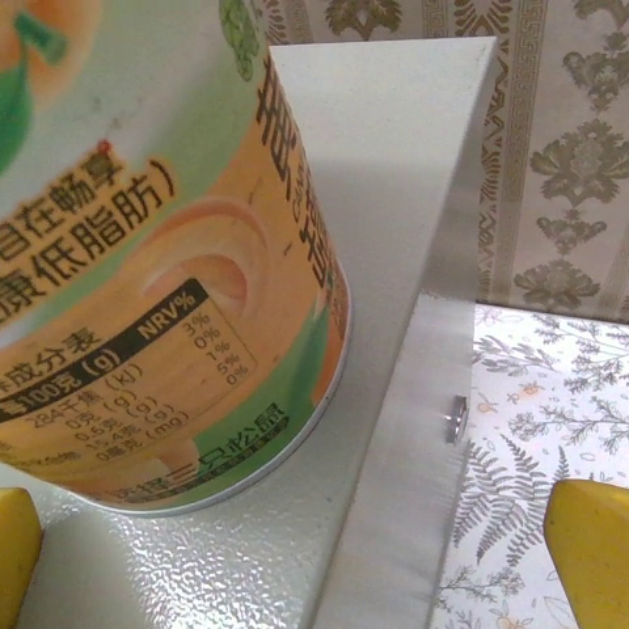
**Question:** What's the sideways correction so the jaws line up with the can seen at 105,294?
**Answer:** left by 19 mm

